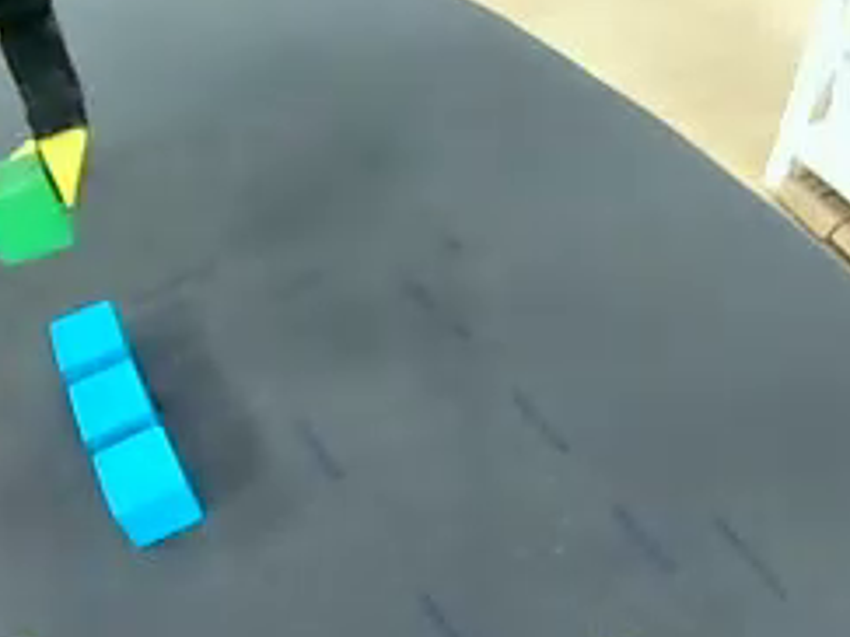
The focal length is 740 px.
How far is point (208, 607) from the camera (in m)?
0.266
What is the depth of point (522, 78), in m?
0.448
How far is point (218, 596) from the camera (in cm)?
26.8
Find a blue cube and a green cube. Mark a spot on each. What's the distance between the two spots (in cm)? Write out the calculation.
Blue cube: at (145, 481), depth ≈ 26.5 cm
Green cube: at (26, 218), depth ≈ 26.0 cm
Gap across the image ≈ 11.1 cm
Depth gap = 26.5 − 26.0 = 0.5 cm
Total distance = √(gap across the image² + depth gap²) = √(11.1² + 0.5²) = 11.1 cm
